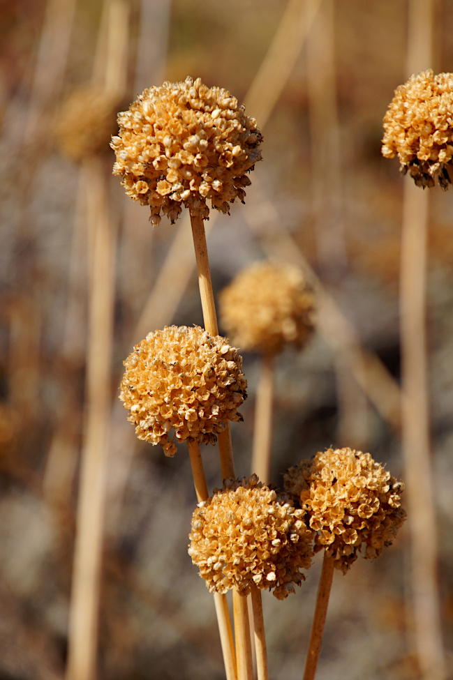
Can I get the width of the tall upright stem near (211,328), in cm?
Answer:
0.2
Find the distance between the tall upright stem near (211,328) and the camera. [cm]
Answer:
14.0
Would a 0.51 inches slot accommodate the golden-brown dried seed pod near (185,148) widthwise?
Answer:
nope
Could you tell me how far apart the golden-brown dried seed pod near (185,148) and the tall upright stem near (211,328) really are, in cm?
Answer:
3.1
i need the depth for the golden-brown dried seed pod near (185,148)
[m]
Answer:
0.134
